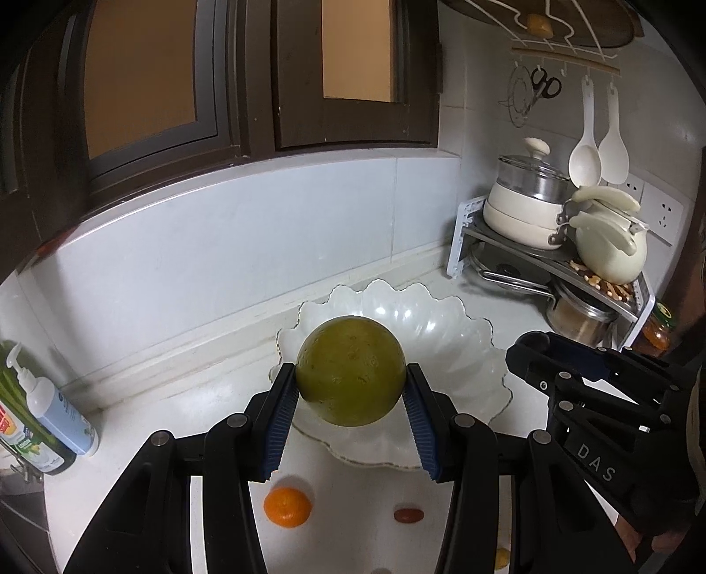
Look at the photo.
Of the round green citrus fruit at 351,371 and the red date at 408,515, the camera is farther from the red date.
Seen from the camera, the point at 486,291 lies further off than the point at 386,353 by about forty-two centimetres.
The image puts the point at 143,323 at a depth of twenty-nine centimetres.
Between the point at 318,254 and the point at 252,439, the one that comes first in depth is the point at 252,439.
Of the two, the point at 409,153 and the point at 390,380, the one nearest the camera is the point at 390,380.
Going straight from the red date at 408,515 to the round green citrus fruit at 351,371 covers twenty-two centimetres.
